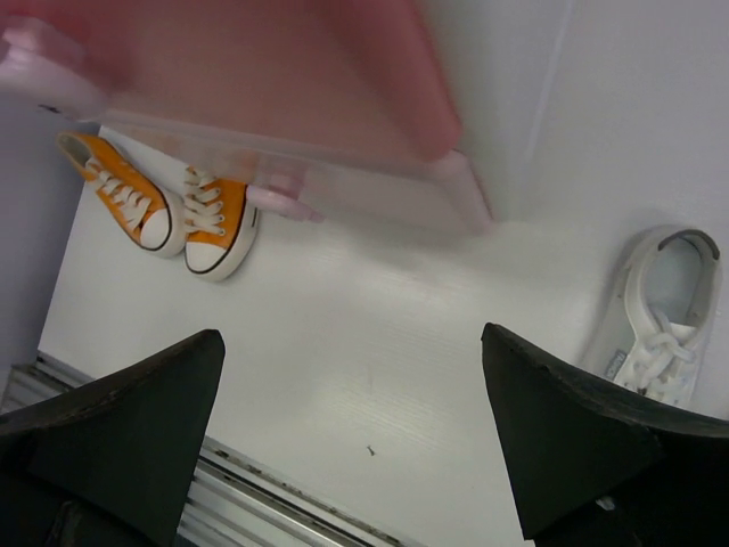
From the lens, point (x=414, y=515) is about 48.0 centimeters away.
The distance between the camera and point (x=565, y=237) comes out to 45.1 centimeters.
Of point (x=596, y=210) and point (x=129, y=188), the camera is closer to point (x=596, y=210).
Measured from the camera, point (x=311, y=342) is 54.4 centimeters away.
